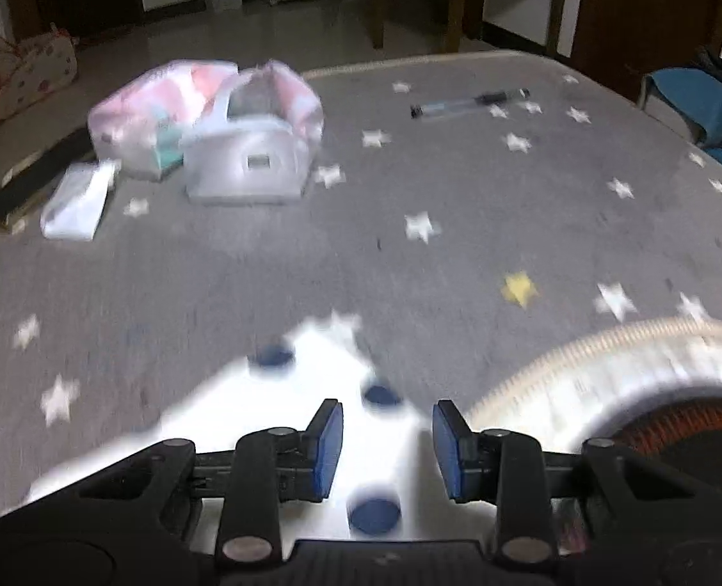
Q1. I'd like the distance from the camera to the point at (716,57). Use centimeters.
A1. Looks like 104.8 cm.

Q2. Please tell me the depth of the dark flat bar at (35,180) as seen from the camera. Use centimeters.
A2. It's roughly 35.6 cm from the lens.

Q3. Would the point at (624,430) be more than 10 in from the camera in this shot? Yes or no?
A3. no

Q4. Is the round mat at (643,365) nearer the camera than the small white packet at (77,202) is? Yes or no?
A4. yes

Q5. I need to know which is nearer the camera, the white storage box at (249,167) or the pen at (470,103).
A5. The white storage box is nearer.

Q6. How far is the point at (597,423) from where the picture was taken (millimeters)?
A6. Its depth is about 198 mm.

